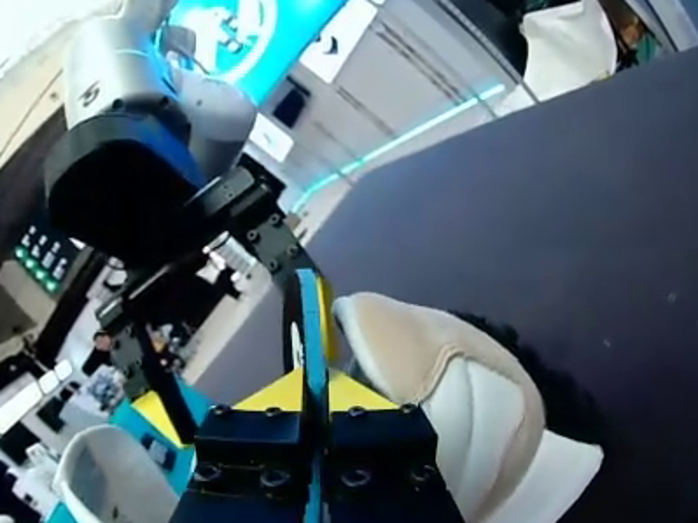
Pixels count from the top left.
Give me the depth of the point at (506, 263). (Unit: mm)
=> About 265 mm
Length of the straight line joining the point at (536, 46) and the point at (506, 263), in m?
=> About 1.358 m
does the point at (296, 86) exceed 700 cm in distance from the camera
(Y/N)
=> N
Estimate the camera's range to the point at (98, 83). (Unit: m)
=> About 0.200 m
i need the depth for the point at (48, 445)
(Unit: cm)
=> About 428.4 cm
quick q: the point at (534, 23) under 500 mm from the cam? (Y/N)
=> N
